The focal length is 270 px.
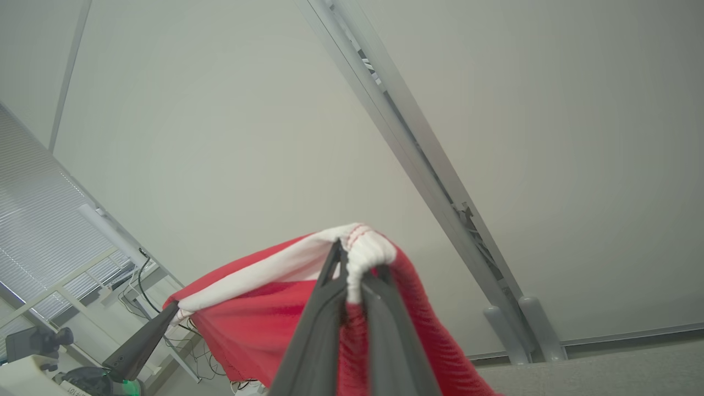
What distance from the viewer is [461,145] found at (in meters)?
0.418

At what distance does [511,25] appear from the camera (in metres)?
0.330

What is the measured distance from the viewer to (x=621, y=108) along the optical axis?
323 mm

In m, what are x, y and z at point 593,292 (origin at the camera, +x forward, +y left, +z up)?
(0.448, -0.419, -0.166)

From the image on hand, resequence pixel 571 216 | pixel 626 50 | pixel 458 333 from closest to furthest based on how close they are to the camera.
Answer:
pixel 626 50
pixel 571 216
pixel 458 333

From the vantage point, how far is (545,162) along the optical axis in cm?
38.6

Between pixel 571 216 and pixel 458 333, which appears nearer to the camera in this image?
pixel 571 216

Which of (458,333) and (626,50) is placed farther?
(458,333)

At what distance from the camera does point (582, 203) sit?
39.2 cm

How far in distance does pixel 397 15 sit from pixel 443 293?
1.675 feet

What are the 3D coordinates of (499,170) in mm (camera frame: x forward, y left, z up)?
(415, -231, 41)

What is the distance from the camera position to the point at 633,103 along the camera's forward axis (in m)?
0.315

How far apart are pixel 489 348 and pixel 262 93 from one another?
713 millimetres

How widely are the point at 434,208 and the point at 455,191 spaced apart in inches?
1.89

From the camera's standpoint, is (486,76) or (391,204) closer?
(486,76)

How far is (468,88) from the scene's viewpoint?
37.9cm

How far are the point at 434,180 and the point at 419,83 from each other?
0.157 meters

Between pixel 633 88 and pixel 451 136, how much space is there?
21.9 cm

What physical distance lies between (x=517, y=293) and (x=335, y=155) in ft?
1.426

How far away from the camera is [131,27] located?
56.0 centimetres

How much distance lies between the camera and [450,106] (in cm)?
39.8

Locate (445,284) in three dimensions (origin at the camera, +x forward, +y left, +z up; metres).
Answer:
(0.546, -0.193, -0.179)

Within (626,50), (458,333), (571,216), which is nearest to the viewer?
(626,50)
